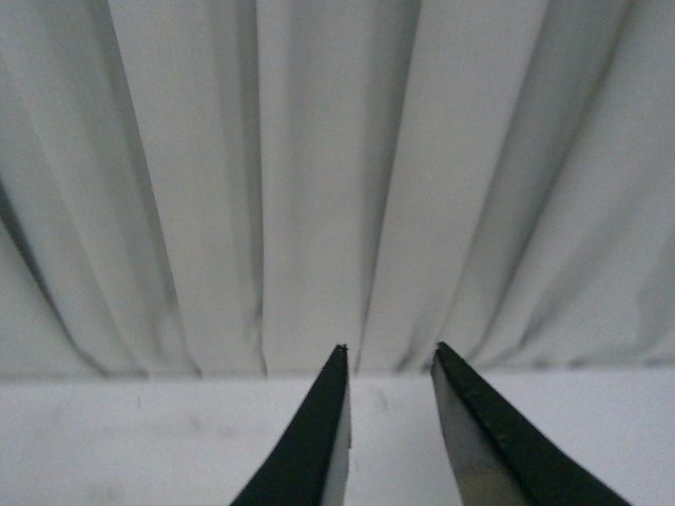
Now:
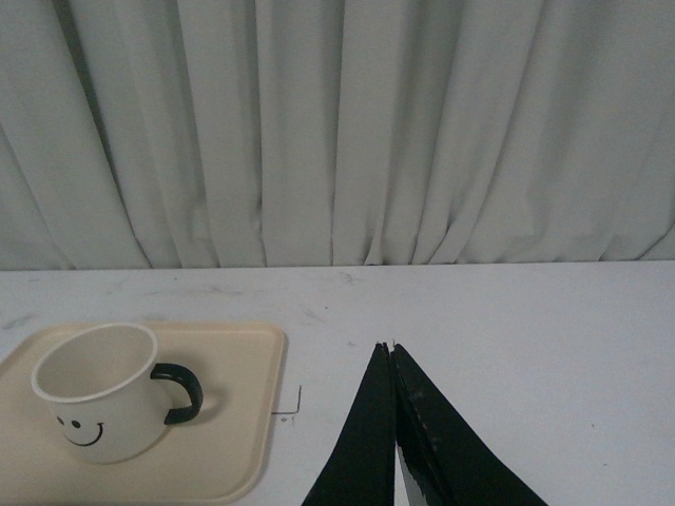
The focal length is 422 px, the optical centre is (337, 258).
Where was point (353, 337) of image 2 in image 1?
out of view
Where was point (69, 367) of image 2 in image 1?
out of view
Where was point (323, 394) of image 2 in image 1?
out of view
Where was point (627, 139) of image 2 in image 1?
out of view
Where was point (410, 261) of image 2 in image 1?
hidden
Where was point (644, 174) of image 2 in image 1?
out of view
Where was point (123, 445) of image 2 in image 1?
out of view
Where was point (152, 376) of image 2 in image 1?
out of view
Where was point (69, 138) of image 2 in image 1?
out of view
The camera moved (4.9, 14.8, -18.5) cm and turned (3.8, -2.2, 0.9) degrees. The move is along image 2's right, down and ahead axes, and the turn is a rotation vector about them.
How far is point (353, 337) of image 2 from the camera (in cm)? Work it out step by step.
In image 1: out of view, so can't triangulate
Estimated depth: about 50.5 cm
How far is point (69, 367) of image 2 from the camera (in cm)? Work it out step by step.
In image 1: out of view, so can't triangulate
Estimated depth: about 36.7 cm
